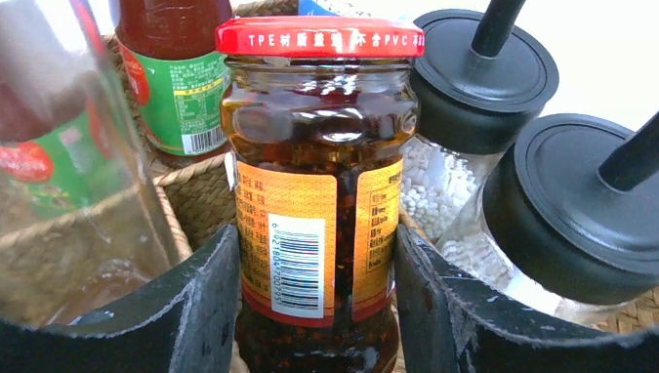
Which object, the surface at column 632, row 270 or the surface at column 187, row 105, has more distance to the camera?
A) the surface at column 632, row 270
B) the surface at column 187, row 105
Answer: B)
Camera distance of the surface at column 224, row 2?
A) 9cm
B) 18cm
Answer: B)
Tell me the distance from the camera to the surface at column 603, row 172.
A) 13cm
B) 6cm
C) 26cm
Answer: A)
